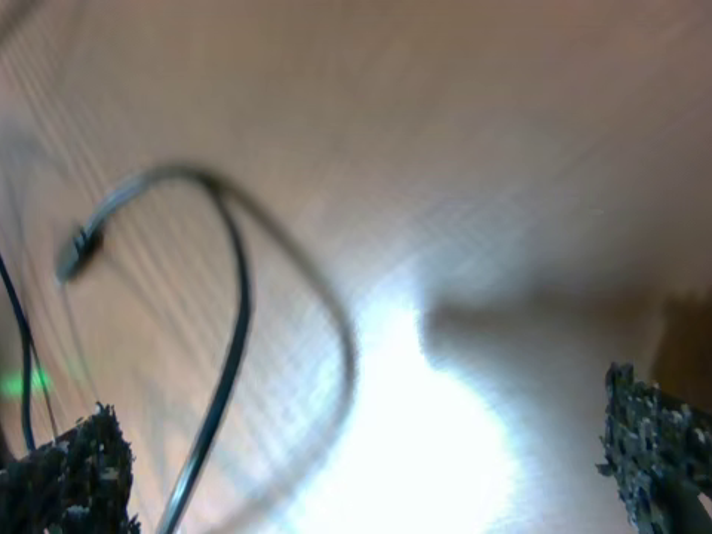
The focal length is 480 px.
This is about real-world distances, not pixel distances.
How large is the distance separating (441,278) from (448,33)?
6.6 centimetres

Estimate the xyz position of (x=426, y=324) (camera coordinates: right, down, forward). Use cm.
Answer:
(2.0, 1.6, 13.6)

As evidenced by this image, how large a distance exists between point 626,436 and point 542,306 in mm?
38

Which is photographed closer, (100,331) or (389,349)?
(389,349)

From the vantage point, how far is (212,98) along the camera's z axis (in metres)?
0.18

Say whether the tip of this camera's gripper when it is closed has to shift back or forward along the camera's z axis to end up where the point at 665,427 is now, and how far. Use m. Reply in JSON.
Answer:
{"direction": "back", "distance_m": 0.018}

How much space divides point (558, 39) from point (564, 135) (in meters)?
0.02

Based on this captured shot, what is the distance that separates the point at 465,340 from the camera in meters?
0.13

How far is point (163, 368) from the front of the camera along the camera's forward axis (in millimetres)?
207

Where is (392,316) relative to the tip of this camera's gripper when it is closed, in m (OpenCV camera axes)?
(0.012, -0.020, 0.047)

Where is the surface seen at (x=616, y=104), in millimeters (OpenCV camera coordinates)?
(58, -36, 108)

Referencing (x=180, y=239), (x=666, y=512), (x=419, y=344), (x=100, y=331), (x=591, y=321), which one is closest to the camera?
(x=666, y=512)

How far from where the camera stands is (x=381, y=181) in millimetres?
142

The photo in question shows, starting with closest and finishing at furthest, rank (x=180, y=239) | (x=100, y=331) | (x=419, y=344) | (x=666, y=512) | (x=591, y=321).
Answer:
(x=666, y=512), (x=591, y=321), (x=419, y=344), (x=180, y=239), (x=100, y=331)

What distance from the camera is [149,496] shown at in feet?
0.71

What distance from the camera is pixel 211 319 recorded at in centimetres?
18.8

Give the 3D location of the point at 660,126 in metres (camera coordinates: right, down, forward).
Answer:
(0.065, -0.030, 0.103)

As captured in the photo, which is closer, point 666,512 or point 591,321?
point 666,512

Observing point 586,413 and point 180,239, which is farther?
point 180,239

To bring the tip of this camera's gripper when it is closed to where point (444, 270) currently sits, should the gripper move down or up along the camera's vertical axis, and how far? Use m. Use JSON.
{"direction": "up", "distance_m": 0.033}

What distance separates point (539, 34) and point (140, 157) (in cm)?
16.8

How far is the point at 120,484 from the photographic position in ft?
0.30

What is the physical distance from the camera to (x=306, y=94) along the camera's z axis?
0.16 meters

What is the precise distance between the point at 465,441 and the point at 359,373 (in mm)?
37

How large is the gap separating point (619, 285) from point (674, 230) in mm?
16

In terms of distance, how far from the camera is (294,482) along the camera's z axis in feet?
0.55

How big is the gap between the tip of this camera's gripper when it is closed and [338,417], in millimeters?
62
